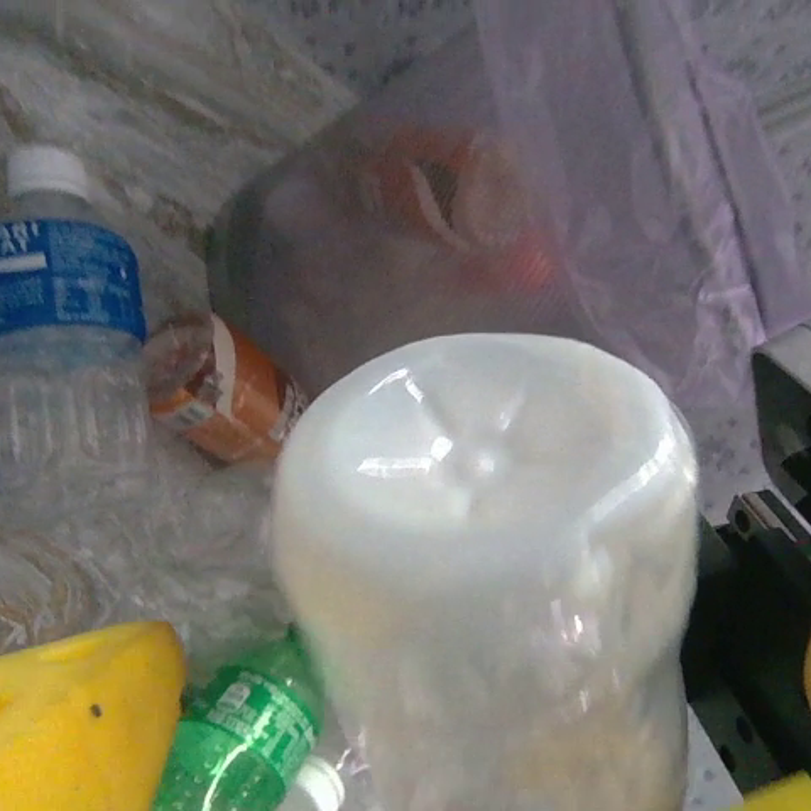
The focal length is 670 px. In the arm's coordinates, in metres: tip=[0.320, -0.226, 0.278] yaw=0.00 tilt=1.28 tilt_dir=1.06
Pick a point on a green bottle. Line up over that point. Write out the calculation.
Green bottle: pixel (249, 727)
Going straight down, the gripper lands: left of the image
Error right in the image ≈ 0.132 m
Error up in the image ≈ 0.011 m
Image right, in the arm's axes = (cos(yaw), sin(yaw)) = (cos(0.00), sin(0.00)) = (1.000, 0.000)
Image up, in the arm's axes = (-sin(yaw), cos(yaw)) = (0.000, 1.000)
Move = error right · image right + error up · image up = 0.132 · (1.000, 0.000) + 0.011 · (0.000, 1.000) = (0.132, 0.011) m
Target = tip + move = (0.320, -0.226) + (0.132, 0.011) = (0.452, -0.215) m
Length of the move = √(0.132² + 0.011²) = 0.132 m
Lined up before the move (within 0.02 m)? 0.132 ≥ 0.02, so no
